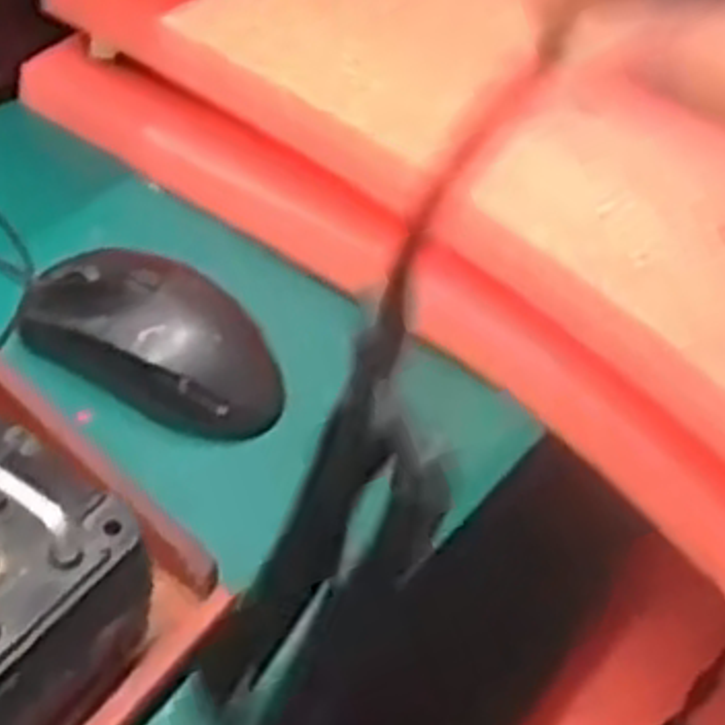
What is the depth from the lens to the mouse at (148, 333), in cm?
53.8
